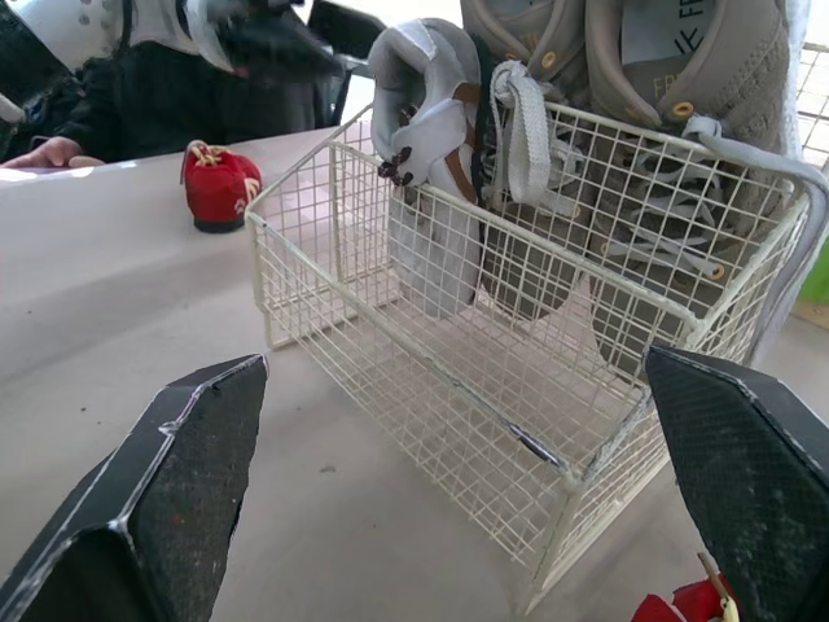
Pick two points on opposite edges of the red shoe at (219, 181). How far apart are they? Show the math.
True size ≈ 8.7 cm
Edges: (205, 231), (229, 150)
Apparent size = √((229 - 205)² + (231 - 150)²) = 84 px
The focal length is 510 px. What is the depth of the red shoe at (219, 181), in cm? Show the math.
Distance from the camera = focal length · true size / apparent size = 510 · 8.7 / 84 = 52.8 cm
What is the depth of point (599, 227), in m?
0.282
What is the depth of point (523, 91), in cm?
26.3
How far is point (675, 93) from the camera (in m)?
0.227
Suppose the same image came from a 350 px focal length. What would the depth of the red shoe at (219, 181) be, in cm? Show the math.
Distance from the camera = focal length · true size / apparent size = 350 · 8.7 / 84 = 36.2 cm
